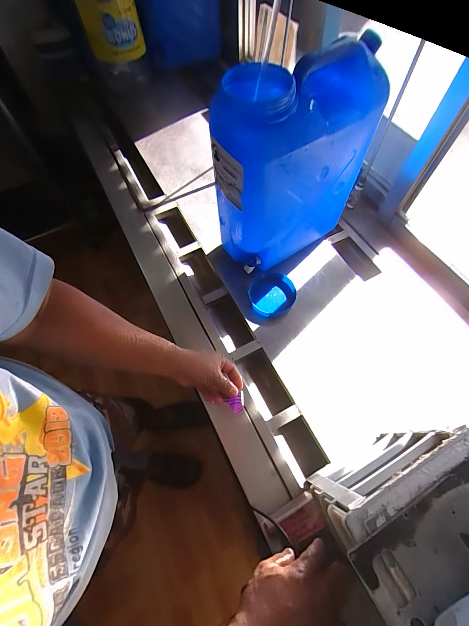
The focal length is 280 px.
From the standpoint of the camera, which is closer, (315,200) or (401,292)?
(315,200)

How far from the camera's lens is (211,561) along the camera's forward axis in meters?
1.05

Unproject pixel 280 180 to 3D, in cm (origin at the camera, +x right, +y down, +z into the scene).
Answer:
(8.4, -24.2, 51.5)

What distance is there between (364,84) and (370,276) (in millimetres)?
452

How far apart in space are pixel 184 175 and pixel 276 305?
25.28 inches

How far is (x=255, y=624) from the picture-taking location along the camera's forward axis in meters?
0.30

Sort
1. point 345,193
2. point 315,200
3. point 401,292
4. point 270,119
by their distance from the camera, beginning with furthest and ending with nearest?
point 401,292 → point 345,193 → point 315,200 → point 270,119

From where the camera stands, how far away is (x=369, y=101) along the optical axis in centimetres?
54.3

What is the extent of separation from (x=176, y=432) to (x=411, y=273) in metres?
1.05

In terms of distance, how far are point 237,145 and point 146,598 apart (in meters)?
1.44

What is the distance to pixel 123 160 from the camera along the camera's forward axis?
1.05 metres

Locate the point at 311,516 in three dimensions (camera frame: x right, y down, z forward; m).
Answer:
(0.147, 0.388, 0.540)

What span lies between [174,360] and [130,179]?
0.82m

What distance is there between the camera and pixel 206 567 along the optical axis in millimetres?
1046

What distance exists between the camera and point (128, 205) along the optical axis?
946 mm

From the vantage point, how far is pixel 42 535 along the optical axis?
0.25m

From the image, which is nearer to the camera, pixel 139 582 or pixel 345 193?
pixel 345 193

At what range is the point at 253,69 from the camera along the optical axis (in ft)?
1.58

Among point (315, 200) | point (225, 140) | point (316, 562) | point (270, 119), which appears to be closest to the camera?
point (316, 562)

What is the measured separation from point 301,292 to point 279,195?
31.2 cm

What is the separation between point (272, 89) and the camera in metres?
0.52

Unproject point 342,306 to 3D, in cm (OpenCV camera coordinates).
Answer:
(29.6, -1.8, 77.1)
